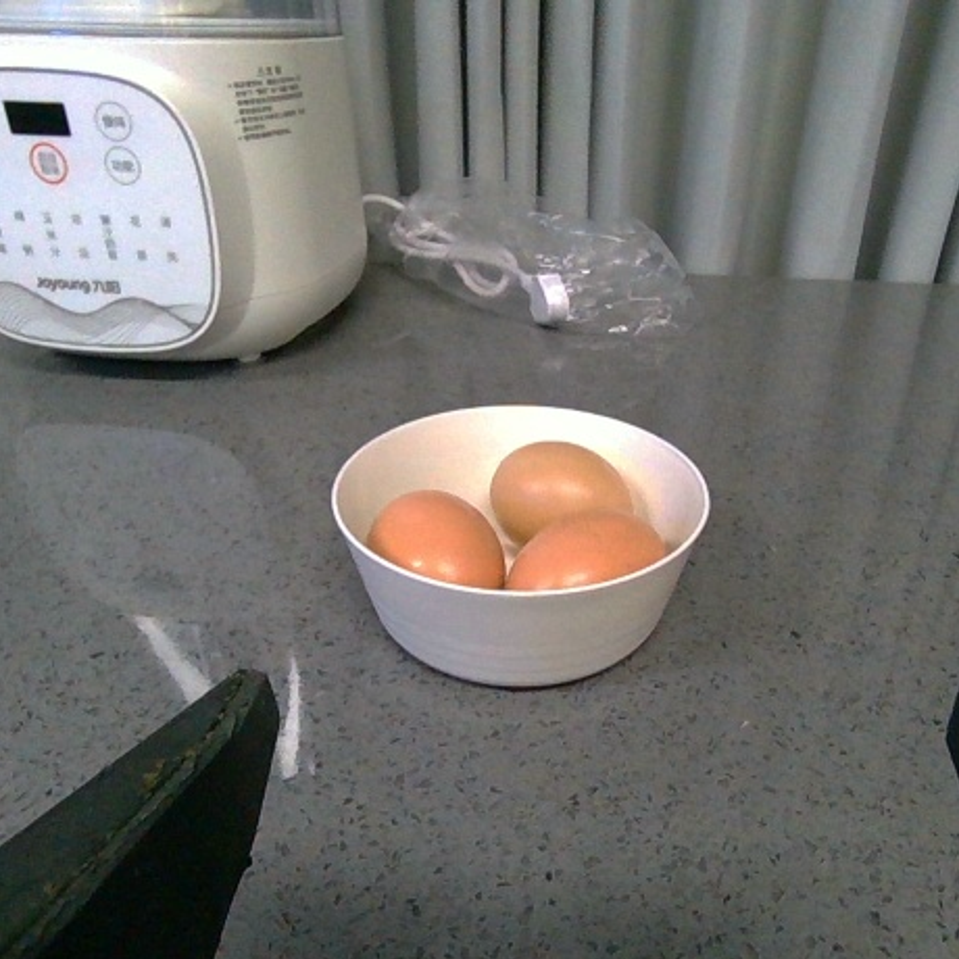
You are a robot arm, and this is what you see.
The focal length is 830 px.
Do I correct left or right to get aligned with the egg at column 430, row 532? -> left
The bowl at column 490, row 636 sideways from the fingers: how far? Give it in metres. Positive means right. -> -0.019
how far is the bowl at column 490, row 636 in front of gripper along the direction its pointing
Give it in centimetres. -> 10.8
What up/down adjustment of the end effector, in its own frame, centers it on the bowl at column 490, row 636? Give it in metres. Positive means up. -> -0.077
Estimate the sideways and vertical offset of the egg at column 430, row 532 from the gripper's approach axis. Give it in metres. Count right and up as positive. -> -0.039, -0.063
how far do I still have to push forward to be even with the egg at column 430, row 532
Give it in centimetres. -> 14.0
